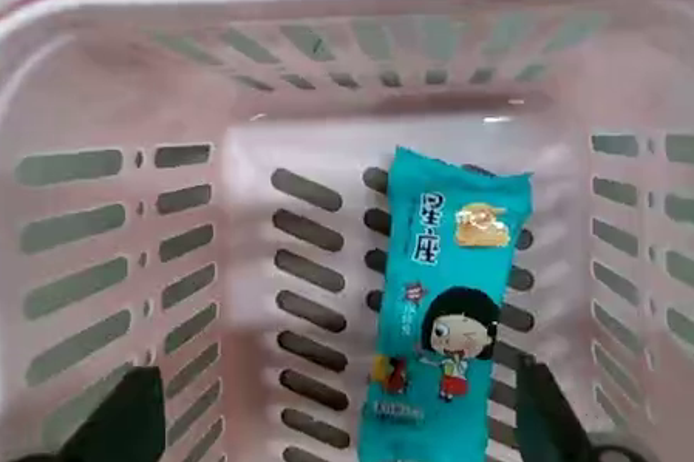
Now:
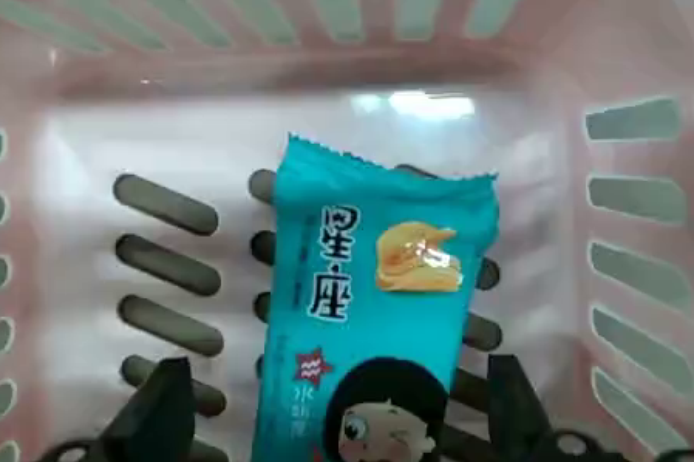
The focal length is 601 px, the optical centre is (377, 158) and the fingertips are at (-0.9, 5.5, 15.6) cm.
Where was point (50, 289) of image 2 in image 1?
[234, 244]
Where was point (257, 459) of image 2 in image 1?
[380, 349]
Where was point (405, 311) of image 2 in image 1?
[473, 258]
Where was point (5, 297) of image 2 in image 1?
[212, 249]
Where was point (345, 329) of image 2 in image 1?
[435, 269]
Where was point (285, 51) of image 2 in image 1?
[391, 90]
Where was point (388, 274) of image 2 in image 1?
[463, 235]
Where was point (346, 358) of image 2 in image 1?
[436, 287]
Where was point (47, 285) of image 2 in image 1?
[232, 241]
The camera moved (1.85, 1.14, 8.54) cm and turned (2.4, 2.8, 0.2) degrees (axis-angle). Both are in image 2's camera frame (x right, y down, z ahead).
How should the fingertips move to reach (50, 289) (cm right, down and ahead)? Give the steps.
Same point in image 1: (234, 244)
Lens distortion: small
With the camera's turn undone = (234, 244) rotated by (-2.4, -2.8, -0.2) degrees = (202, 272)
Shift in x = 202 - 50 = 152 px
Pixels from centre = 202 - 377 = -175 px
Depth = (focal length * move right - pixels from centre * move ahead) / shift = (601 * 1.85 - (-175) * 8.54) / 152 = (1111.85 - (-1494.5)) / 152 = 2606.35 / 152 = 17.1 cm
Right of the camera = (x - centre x) * depth / focal length = (50 - 377) * 17.1 / 601 = -9.3 cm
Down from the camera = (y - centre y) * depth / focal length = (289 - 158) * 17.1 / 601 = 3.7 cm
From the fingertips = (right, down, depth) - fingertips = (-9.3, 3.7, 17.1) - (-0.9, 5.5, 15.6) = (-8.4, -1.8, 1.5) cm
Is that point where the fingertips would close? no
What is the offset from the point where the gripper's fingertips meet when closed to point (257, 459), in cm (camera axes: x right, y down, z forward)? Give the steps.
Same point in image 1: (380, 349)
Lens distortion: small
With the camera's turn undone = (380, 349) rotated by (-2.4, -2.8, -0.2) degrees = (351, 377)
Shift in x = 351 - 257 = 94 px
Pixels from centre = 351 - 377 = -26 px
Depth = (focal length * move right - pixels from centre * move ahead) / shift = (601 * 1.85 - (-26) * 8.54) / 94 = (1111.85 - (-222.04)) / 94 = 1333.89 / 94 = 14.2 cm
Right of the camera = (x - centre x) * depth / focal length = (257 - 377) * 14.2 / 601 = -2.8 cm
Down from the camera = (y - centre y) * depth / focal length = (459 - 158) * 14.2 / 601 = 7.1 cm
From the fingertips = (right, down, depth) - fingertips = (-2.8, 7.1, 14.2) - (-0.9, 5.5, 15.6) = (-1.9, 1.6, -1.4) cm
Is that point where the fingertips would close? maybe
